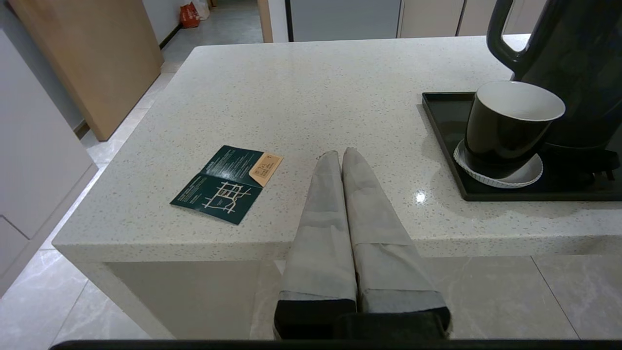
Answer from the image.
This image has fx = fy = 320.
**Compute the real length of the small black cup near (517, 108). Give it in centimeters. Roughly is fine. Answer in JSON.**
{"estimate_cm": 12}

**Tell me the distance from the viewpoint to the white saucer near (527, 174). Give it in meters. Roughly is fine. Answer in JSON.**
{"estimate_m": 0.38}

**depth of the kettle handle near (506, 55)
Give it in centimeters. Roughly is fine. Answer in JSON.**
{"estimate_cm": 43}

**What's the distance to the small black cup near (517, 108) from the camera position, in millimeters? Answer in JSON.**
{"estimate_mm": 367}

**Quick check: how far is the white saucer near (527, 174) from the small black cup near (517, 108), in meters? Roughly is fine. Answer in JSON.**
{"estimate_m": 0.08}

